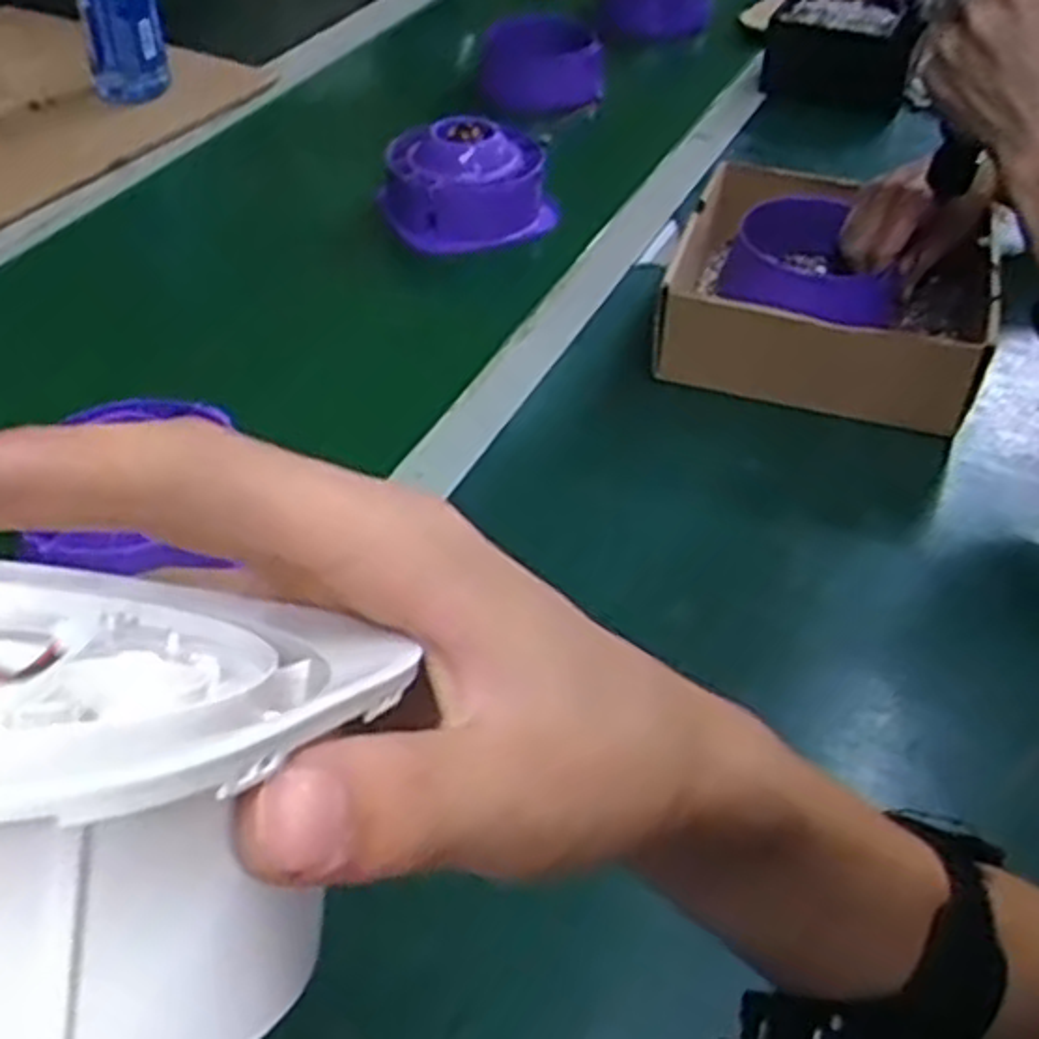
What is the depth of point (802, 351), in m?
0.73
